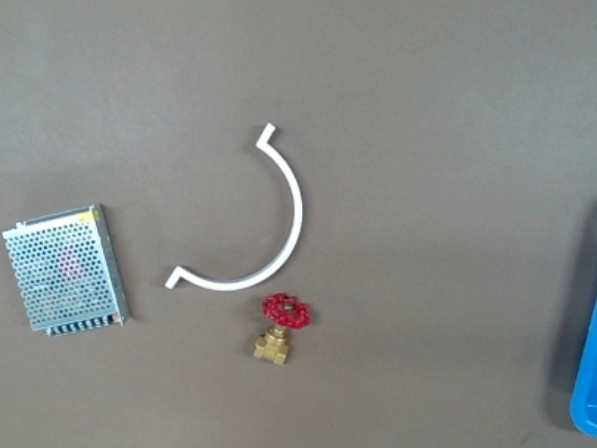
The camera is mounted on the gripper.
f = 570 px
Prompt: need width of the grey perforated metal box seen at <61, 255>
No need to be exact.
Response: 103mm

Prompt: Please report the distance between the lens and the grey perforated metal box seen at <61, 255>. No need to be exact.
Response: Around 588mm.

